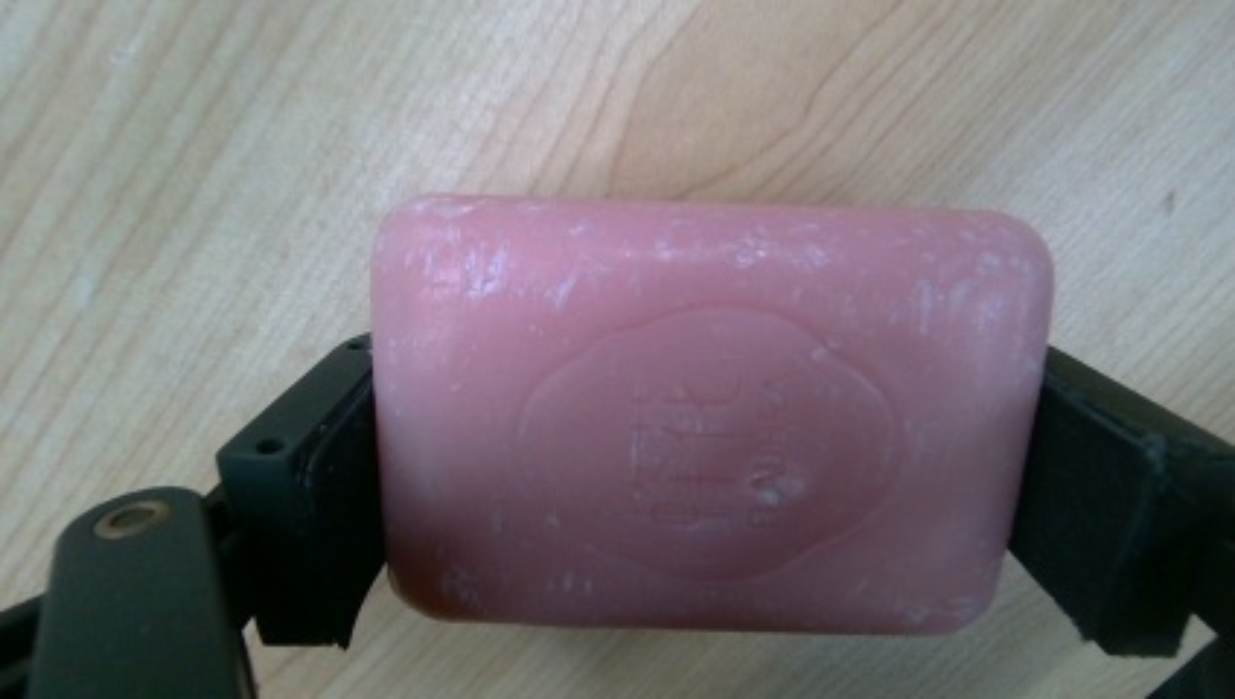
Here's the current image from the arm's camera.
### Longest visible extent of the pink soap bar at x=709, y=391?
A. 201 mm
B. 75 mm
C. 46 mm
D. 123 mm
B

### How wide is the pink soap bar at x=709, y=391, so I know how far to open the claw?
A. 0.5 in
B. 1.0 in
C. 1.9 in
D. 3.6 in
C

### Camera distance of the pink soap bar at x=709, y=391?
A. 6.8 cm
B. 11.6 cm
A

